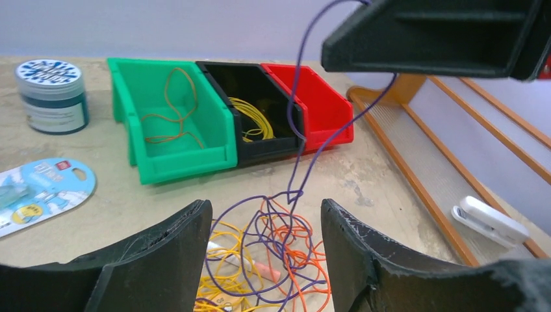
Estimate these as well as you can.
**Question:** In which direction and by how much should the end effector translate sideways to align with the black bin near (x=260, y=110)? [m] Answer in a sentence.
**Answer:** The left-right offset of the black bin near (x=260, y=110) with respect to the end effector is 0.028 m left.

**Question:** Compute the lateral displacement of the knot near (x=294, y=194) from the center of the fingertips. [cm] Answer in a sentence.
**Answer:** The left/right displacement of the knot near (x=294, y=194) relative to the tool tip is 2.9 cm right.

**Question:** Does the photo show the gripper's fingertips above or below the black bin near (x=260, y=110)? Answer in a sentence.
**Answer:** In the photo, the gripper's fingertips are below the black bin near (x=260, y=110).

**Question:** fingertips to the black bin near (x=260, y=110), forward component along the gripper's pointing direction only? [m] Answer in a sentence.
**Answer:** Along where the gripper points, the separation between its tips and the black bin near (x=260, y=110) is 0.328 m.

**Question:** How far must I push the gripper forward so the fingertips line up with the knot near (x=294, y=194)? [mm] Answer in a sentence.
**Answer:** Depth-wise, along the approach, the knot near (x=294, y=194) lies in front of the fingers by 154 mm.

